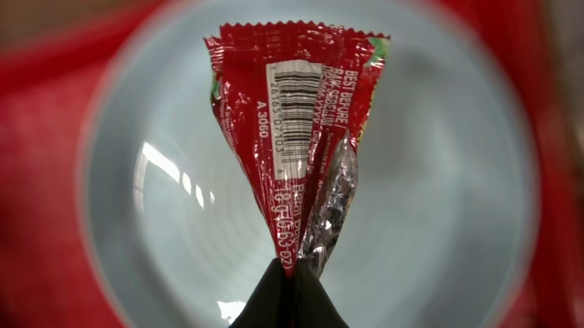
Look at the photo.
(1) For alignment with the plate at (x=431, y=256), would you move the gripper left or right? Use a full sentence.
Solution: Aligning the TCP with the plate requires a shift to the right.
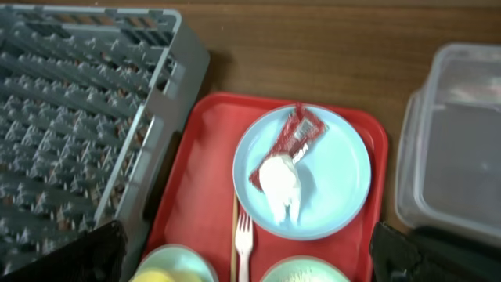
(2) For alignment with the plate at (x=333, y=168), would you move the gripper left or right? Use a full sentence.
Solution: Aligning the TCP with the plate at (x=333, y=168) requires a shift to the right.
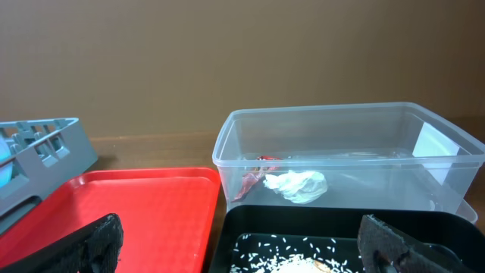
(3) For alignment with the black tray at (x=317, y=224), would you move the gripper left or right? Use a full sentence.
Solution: Aligning the TCP with the black tray at (x=317, y=224) requires a shift to the right.
